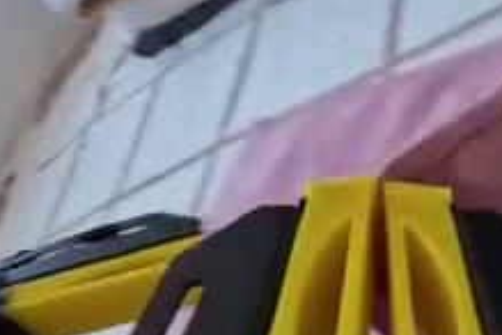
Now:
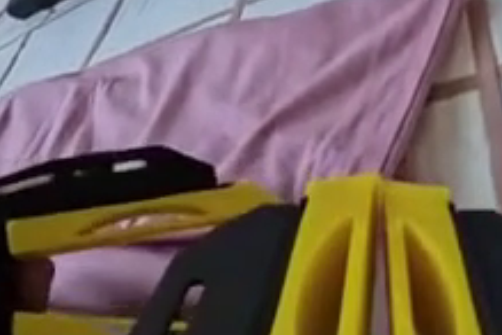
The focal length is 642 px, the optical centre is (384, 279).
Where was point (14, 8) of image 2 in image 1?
[139, 46]
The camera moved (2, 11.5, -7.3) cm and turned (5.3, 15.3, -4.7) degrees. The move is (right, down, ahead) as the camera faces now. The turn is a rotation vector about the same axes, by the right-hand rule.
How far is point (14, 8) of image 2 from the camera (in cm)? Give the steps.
In image 1: (139, 46)
Lens distortion: too large to triangulate
Estimated depth: about 77.5 cm
